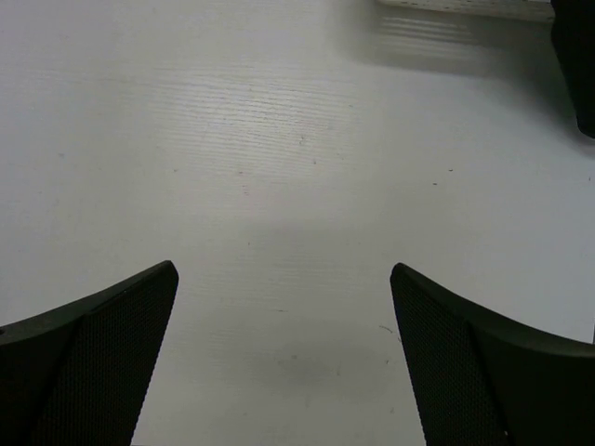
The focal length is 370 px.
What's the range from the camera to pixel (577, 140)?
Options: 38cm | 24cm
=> 38cm
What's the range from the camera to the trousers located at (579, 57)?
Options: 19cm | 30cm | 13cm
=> 30cm
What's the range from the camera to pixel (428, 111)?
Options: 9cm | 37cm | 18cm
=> 37cm
